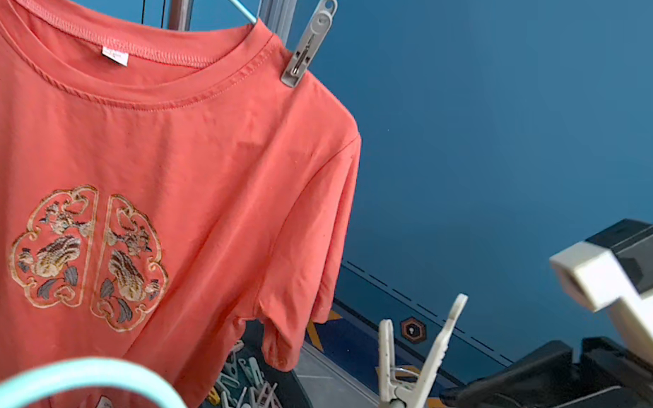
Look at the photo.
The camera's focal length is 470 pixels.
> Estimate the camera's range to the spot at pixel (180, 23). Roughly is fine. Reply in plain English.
The spot at pixel (180, 23) sits about 380 mm away.
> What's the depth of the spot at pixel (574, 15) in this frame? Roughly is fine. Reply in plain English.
About 689 mm.
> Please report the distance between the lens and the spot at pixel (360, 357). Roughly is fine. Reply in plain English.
I'd estimate 919 mm.
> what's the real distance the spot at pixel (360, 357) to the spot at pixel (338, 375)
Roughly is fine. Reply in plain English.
About 58 mm.
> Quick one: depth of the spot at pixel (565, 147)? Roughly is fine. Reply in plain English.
Estimated at 716 mm.
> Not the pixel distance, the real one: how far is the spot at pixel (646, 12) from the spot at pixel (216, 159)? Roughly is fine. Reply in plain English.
Around 519 mm.
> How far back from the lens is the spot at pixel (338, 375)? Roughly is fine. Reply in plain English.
Roughly 883 mm.
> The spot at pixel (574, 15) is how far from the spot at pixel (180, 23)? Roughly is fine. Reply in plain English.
Close to 494 mm.
